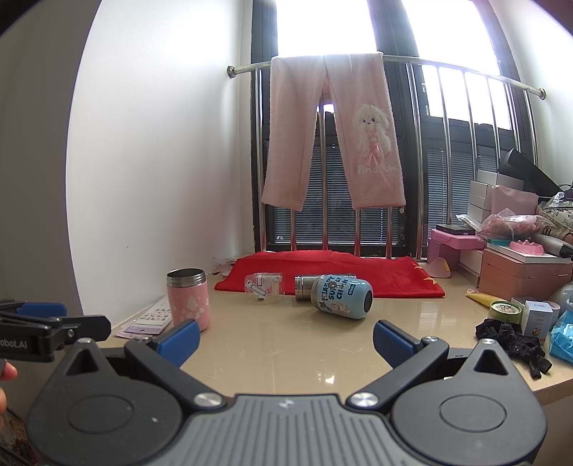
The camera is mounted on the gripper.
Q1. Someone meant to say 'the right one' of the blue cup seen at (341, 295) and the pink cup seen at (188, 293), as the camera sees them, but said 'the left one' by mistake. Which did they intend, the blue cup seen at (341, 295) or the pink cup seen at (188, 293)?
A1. the blue cup

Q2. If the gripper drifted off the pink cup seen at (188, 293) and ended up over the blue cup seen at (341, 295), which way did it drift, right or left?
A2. right

